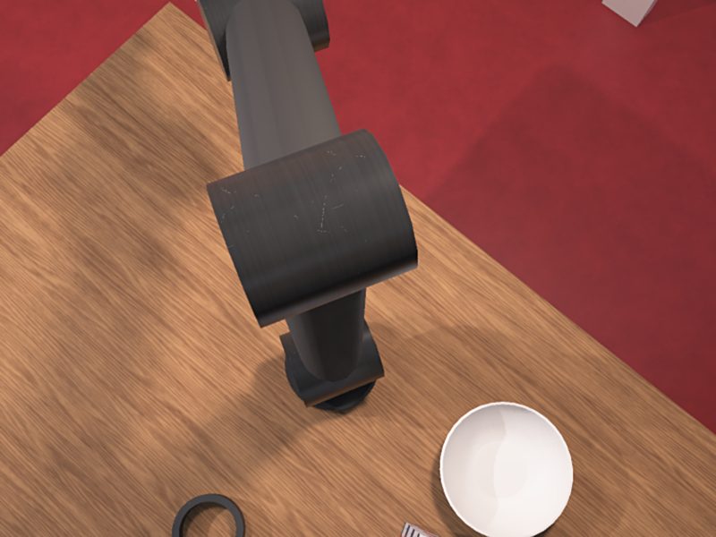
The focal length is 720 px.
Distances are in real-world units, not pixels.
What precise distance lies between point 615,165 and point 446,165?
44.0 centimetres

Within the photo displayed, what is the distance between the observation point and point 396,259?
1.491ft

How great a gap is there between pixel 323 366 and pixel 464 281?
1.164ft

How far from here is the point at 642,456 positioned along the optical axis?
1013mm

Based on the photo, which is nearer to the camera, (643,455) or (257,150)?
(257,150)

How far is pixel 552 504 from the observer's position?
96.4 cm

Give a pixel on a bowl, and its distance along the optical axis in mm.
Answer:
(506, 470), 1001 mm

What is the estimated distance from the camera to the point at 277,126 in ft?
1.66

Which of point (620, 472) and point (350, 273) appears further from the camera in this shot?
point (620, 472)

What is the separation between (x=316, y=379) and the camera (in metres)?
0.90

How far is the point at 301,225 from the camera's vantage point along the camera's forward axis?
430mm

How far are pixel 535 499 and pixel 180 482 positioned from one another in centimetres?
49.0

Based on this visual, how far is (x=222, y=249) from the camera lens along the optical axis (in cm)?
108.4

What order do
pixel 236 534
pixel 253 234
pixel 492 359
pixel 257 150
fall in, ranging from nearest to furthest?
pixel 253 234
pixel 257 150
pixel 236 534
pixel 492 359

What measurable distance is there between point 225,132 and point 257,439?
48.0 cm

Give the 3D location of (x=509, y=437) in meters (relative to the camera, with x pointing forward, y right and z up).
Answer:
(1.012, 0.214, -0.238)

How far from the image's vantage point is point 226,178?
463mm

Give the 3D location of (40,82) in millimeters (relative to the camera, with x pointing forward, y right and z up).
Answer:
(1891, -838, 490)
